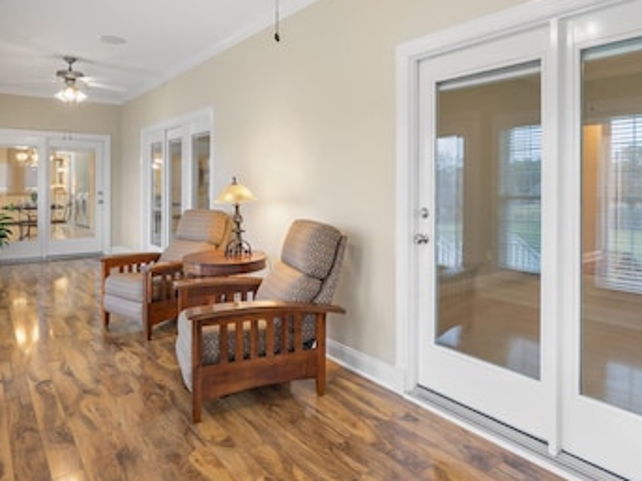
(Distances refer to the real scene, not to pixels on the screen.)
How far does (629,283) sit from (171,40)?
14.5 ft

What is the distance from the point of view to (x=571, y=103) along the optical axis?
208 centimetres

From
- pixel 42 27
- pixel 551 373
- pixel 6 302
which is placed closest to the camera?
pixel 551 373

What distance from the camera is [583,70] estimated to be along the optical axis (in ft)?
6.70

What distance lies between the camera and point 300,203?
3.80m

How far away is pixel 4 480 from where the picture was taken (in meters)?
2.26

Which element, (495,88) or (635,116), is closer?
(635,116)

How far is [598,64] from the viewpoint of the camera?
6.55 feet

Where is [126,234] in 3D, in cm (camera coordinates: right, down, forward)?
(-291, -13, 803)

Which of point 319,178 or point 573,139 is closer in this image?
point 573,139

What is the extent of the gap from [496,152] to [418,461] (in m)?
1.46

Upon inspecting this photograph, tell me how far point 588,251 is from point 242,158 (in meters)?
3.13

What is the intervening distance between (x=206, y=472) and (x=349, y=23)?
2.57 metres

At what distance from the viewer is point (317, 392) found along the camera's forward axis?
3.01 meters

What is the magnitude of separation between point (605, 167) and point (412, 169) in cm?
101

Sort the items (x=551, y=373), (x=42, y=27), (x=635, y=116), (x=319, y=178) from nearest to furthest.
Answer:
(x=635, y=116)
(x=551, y=373)
(x=319, y=178)
(x=42, y=27)

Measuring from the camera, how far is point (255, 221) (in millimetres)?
4444

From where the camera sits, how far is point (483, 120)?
2.51m

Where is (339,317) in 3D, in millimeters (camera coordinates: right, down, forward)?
(139, 492, 3521)

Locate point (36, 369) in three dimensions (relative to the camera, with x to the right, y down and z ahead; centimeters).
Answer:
(-175, 77, 344)

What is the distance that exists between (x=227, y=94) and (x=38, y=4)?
1.61m

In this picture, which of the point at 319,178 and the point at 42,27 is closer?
the point at 319,178

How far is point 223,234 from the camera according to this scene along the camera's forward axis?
461 cm
